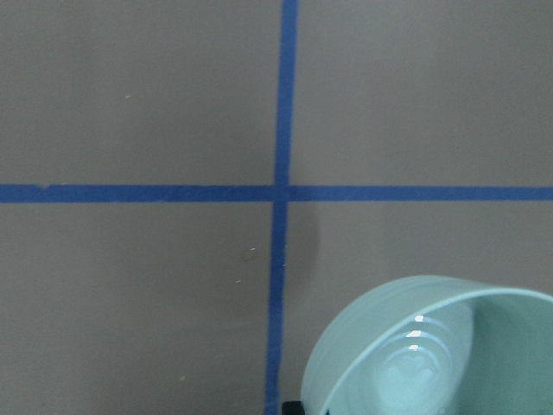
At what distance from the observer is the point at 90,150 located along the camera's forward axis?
226mm

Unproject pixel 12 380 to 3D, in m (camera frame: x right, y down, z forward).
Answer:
(-0.154, 0.100, 0.232)

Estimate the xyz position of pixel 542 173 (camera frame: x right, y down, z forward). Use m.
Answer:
(0.196, -0.026, 0.294)

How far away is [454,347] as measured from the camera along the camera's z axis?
20.0 cm

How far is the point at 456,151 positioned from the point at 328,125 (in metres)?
0.095

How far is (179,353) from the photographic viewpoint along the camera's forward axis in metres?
0.251

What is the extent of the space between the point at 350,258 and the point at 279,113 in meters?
0.106

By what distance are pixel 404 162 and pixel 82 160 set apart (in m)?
0.200

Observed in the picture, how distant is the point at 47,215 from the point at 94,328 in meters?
0.072

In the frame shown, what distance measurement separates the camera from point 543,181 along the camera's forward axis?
29.6cm

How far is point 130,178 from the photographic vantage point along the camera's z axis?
233 mm

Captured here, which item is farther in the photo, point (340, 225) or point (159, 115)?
point (340, 225)

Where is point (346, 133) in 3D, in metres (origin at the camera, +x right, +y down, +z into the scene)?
(0.045, -0.049, 0.258)

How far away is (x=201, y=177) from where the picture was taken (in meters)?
0.242

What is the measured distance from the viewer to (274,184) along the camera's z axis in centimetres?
25.2

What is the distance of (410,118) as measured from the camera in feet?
0.873

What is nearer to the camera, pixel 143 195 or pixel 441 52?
pixel 143 195

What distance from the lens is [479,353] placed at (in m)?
0.199

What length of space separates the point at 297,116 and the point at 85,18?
0.426 feet

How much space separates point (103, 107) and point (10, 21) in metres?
0.062
